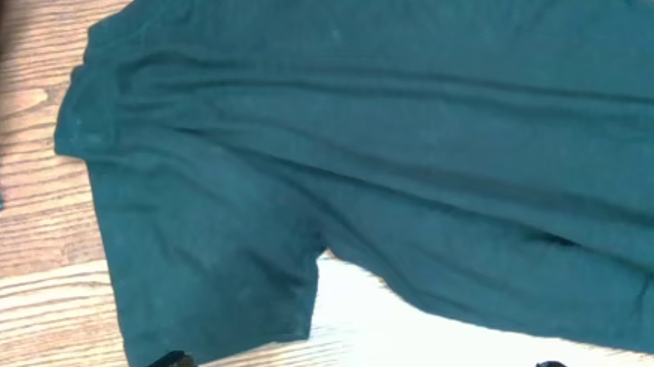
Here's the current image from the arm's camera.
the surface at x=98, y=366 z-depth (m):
0.33
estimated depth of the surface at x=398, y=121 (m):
0.35
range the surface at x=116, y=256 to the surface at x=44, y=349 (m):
0.07
